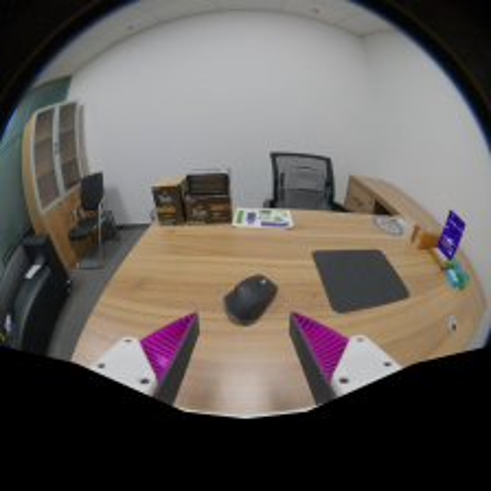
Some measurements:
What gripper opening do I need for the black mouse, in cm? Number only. 6.4
